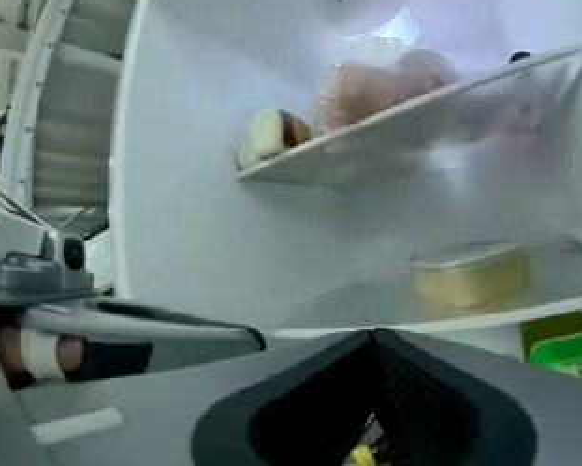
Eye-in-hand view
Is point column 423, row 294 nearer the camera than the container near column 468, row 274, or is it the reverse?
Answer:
the container near column 468, row 274
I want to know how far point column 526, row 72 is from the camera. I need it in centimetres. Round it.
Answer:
~16 centimetres
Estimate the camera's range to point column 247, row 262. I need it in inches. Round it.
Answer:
~15 inches
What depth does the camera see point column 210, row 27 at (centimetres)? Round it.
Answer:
~35 centimetres
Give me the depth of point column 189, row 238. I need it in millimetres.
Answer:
~325 millimetres
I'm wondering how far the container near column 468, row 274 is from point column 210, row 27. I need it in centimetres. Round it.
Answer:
~46 centimetres
